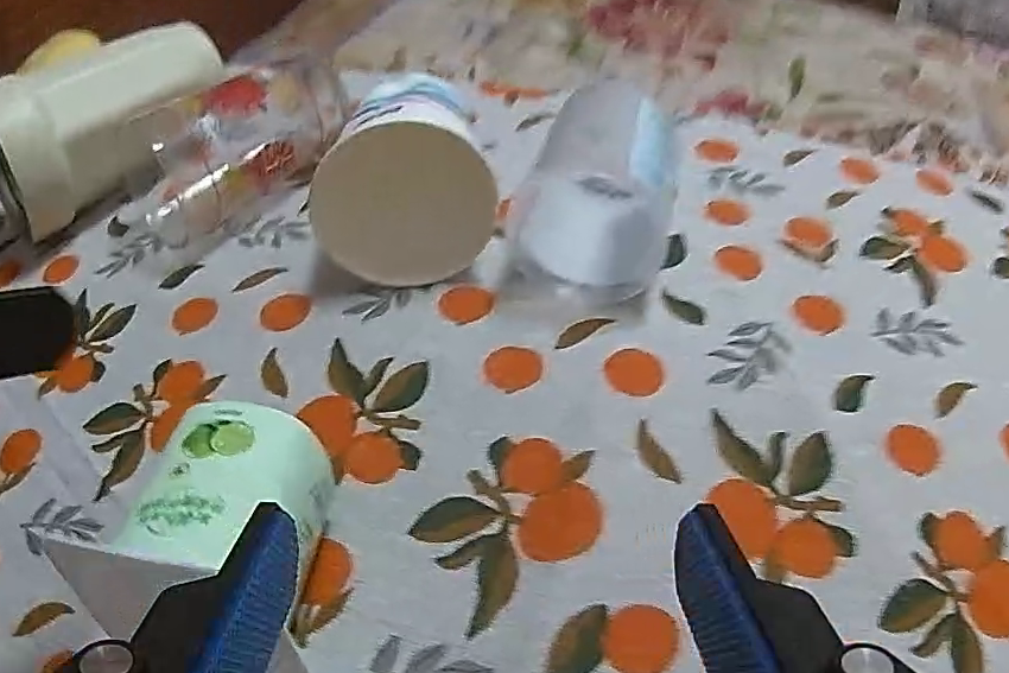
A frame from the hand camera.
What translation vector, in mm, points from the camera to the frosted plastic cup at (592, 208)? Axes: x right, y down, z forward.
[38, -45, 256]
